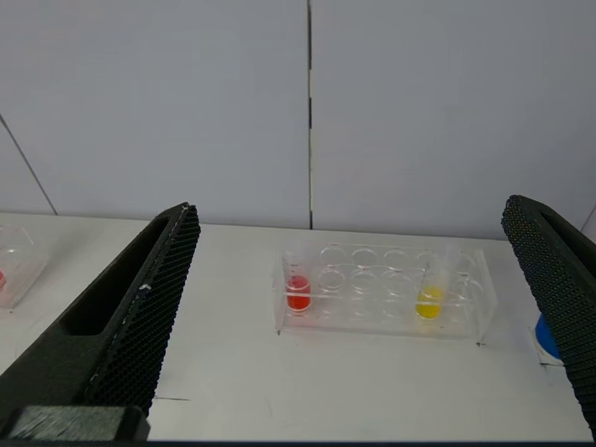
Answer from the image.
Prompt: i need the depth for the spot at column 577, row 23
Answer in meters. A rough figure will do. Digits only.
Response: 0.40

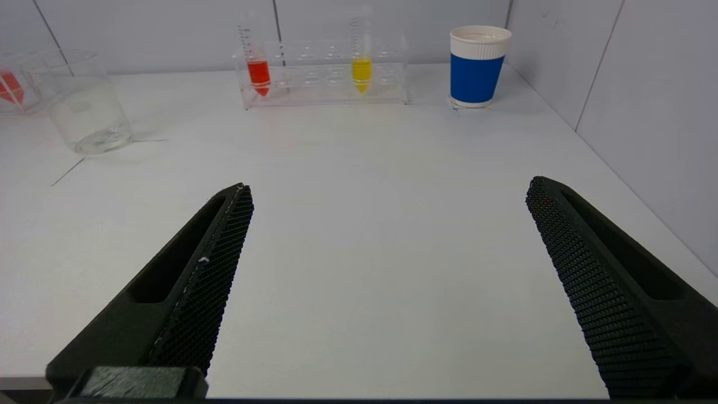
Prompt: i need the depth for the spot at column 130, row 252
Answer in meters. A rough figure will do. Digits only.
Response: 0.31

